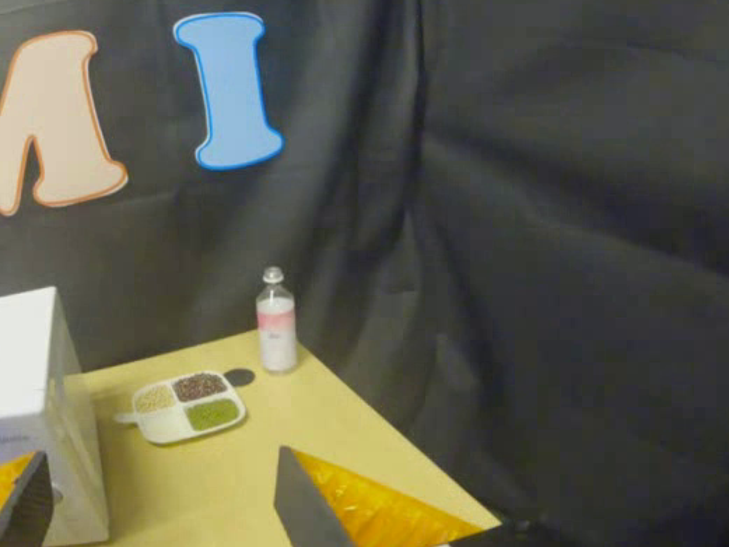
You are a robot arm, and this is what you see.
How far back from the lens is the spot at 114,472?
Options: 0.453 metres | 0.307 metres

0.453 metres

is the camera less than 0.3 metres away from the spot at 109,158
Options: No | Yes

No

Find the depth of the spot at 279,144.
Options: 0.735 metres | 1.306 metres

0.735 metres

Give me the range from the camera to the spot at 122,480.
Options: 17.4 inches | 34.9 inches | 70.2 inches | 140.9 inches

17.4 inches

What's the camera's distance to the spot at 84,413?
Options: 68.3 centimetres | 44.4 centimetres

44.4 centimetres

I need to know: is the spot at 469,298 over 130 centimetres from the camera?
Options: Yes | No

No

